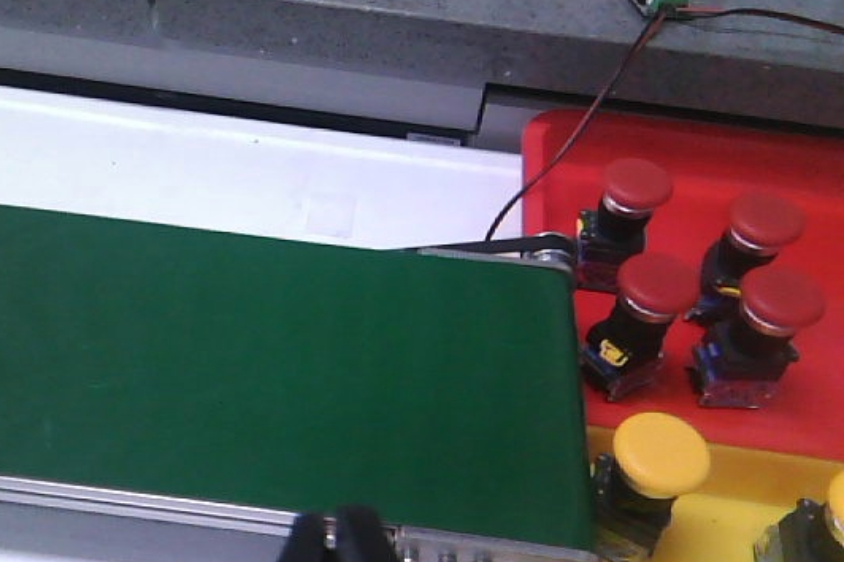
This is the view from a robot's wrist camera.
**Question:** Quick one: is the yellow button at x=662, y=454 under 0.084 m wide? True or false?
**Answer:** true

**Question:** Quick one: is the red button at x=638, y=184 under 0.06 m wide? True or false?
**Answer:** true

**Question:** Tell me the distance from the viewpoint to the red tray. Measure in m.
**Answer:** Somewhere near 0.53 m.

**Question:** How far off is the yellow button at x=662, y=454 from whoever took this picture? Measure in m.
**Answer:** Maybe 0.31 m.

